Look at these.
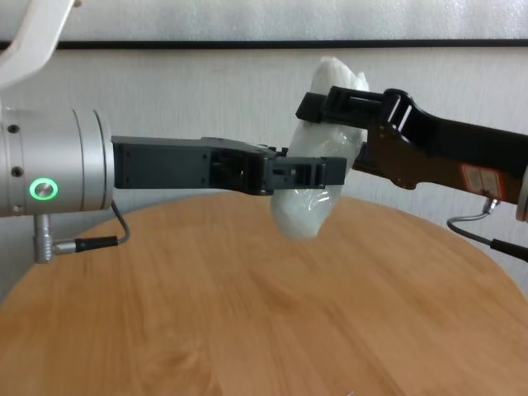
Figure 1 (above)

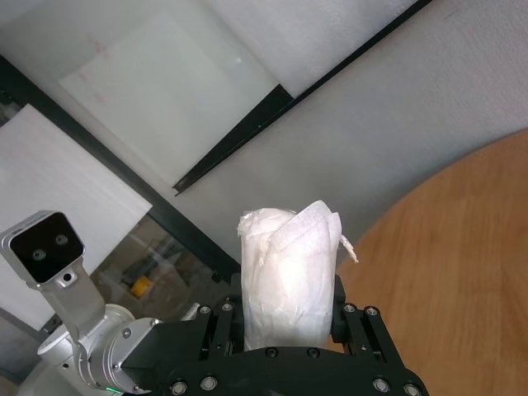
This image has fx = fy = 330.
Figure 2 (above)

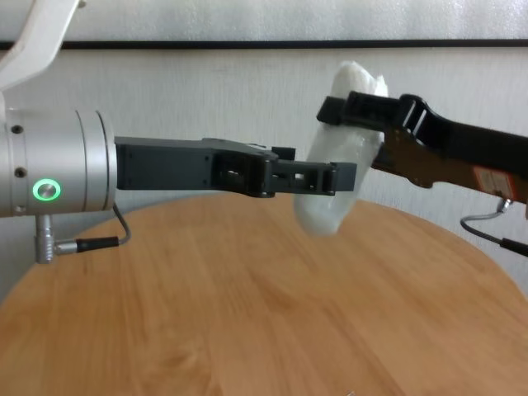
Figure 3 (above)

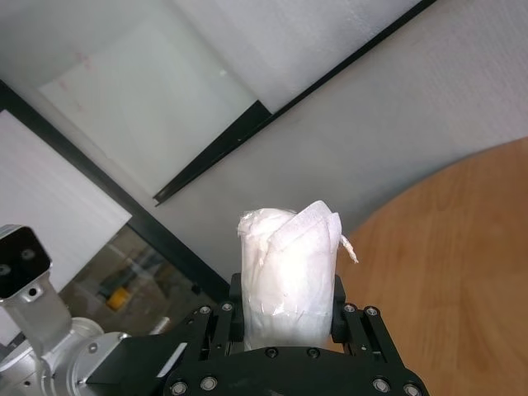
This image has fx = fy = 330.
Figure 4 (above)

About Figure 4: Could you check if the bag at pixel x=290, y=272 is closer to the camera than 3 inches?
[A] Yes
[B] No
[B] No
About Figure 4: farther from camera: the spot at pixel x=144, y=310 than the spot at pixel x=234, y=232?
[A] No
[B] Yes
[B] Yes
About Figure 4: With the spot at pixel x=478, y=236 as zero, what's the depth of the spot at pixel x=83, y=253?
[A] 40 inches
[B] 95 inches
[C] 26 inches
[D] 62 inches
[D] 62 inches
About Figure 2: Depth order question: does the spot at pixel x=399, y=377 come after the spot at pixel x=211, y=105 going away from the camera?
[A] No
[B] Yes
[A] No
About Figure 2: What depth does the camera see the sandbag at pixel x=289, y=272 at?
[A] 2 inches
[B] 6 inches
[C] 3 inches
[B] 6 inches
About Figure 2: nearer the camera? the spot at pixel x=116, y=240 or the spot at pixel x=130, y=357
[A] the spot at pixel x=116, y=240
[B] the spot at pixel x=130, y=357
[B] the spot at pixel x=130, y=357
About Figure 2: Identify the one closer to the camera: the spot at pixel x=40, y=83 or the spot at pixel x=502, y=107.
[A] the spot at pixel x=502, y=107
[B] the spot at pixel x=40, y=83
[A] the spot at pixel x=502, y=107
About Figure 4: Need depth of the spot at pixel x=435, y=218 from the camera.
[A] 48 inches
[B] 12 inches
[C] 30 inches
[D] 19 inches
[D] 19 inches
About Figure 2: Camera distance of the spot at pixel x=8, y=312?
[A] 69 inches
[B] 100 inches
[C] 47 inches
[A] 69 inches
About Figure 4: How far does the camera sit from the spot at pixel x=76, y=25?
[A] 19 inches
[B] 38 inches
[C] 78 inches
[B] 38 inches
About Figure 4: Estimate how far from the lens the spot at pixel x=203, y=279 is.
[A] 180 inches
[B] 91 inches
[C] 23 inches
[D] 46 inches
[B] 91 inches
